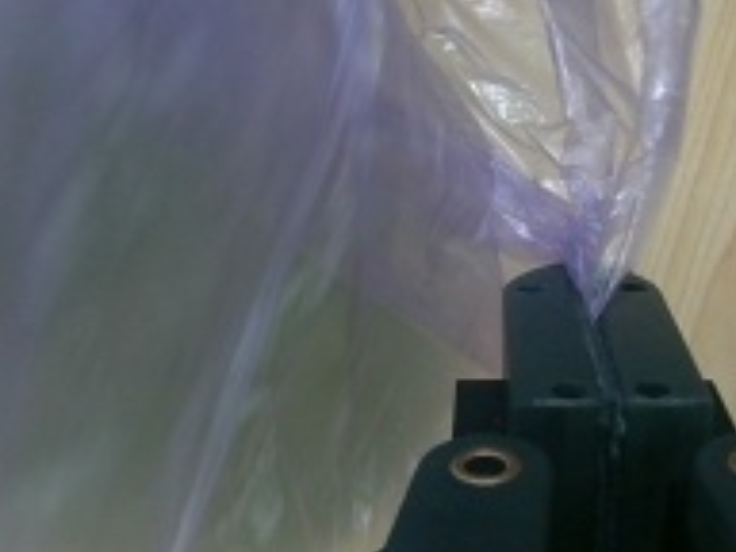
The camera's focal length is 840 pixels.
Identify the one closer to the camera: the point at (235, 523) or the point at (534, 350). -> The point at (534, 350)
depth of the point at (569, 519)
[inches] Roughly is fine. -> 3 in
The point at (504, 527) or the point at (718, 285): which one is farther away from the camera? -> The point at (718, 285)
